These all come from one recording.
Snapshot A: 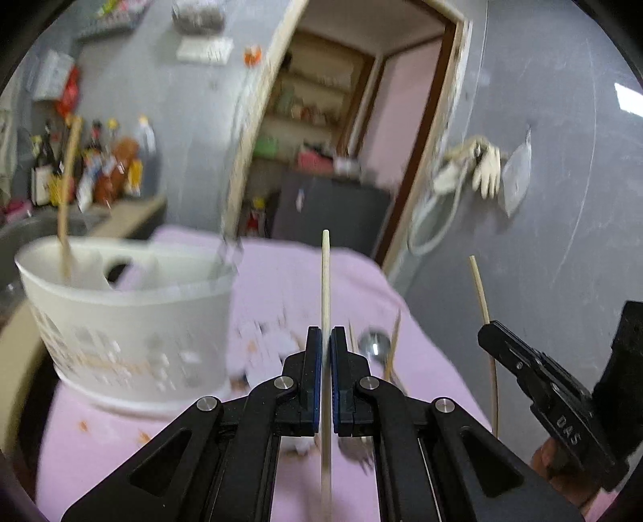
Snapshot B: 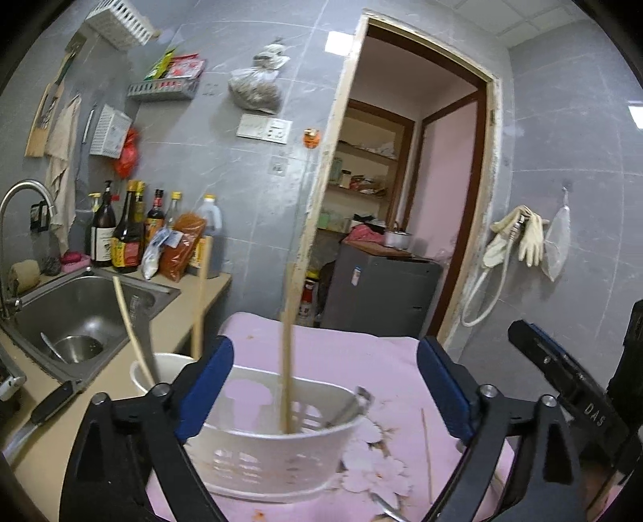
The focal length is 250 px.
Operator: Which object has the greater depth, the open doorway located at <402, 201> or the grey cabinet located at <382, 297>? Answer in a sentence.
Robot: That would be the open doorway.
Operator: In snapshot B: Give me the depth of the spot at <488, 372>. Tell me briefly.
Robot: Looks like 82.0cm.
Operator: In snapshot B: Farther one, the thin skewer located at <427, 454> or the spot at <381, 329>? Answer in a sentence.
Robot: The spot at <381, 329> is the farther one.
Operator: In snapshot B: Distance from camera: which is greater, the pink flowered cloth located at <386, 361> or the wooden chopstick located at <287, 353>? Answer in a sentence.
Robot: I think the pink flowered cloth.
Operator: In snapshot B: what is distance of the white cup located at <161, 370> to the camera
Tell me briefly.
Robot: Depth: 17.0cm.
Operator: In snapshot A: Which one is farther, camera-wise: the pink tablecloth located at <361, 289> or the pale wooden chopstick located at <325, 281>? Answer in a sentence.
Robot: The pink tablecloth is further away.
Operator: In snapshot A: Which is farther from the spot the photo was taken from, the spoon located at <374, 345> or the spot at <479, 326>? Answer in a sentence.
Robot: It's the spot at <479, 326>.
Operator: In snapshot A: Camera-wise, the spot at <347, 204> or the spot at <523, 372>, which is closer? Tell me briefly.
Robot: the spot at <523, 372>
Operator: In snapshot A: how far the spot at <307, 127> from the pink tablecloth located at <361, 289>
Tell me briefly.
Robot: Roughly 190.7cm in a straight line.
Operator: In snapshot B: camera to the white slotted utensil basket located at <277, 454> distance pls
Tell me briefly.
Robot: 13.8cm or so.
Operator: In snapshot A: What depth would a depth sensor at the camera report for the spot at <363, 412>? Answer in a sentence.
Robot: The depth is 6.4cm.
